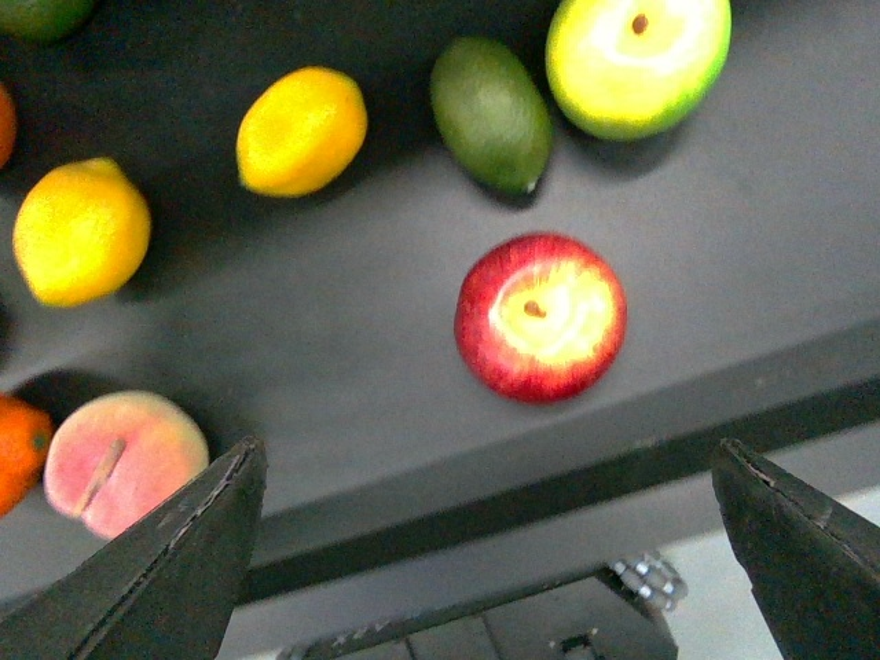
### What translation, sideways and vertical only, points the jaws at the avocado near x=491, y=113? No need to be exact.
right: 0.02m, up: 0.03m

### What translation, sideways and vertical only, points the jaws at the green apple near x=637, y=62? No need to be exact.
right: 0.08m, up: 0.05m

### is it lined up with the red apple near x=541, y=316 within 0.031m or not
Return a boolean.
false

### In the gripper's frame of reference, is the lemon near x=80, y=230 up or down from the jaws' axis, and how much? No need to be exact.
down: 0.03m

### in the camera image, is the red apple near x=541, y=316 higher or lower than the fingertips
higher

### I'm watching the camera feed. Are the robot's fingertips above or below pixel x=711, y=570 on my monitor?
above

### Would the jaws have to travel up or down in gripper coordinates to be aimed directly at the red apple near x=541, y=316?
down

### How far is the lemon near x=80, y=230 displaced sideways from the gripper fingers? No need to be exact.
left: 0.22m

